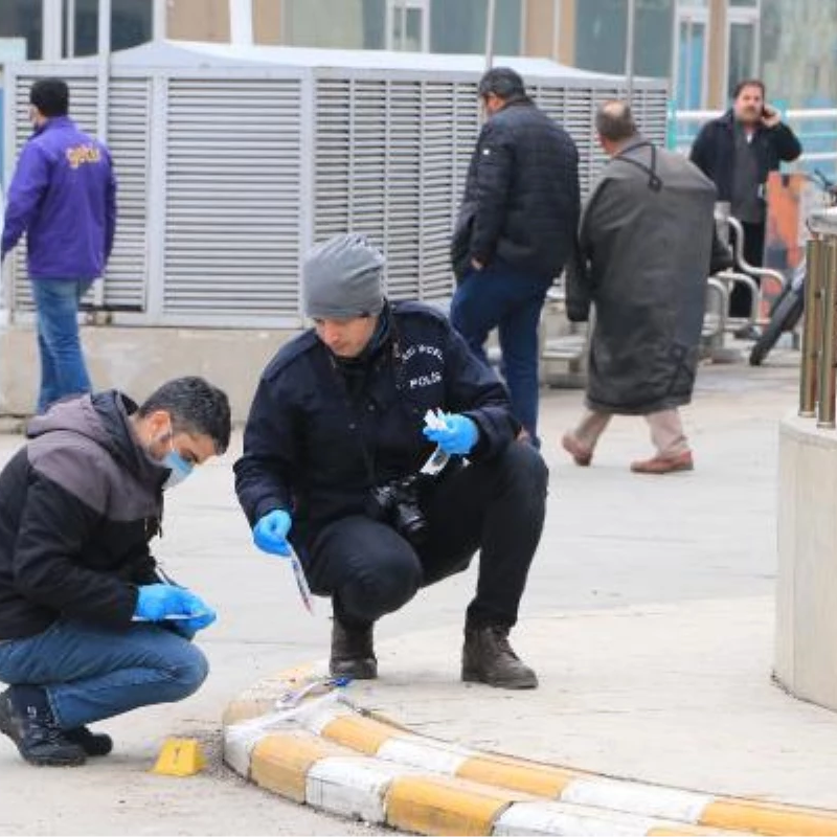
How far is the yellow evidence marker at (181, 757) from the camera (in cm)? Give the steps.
Edges: (155, 759), (204, 759)
Real size parallel to the image plane ≈ 12.3 cm
Apparent size = 204 − 155 = 49 px
Focal length ≈ 5470 px
Distance = focal length × real size / apparent size = 5470 × 12.3 / 49 = 1373.1 cm
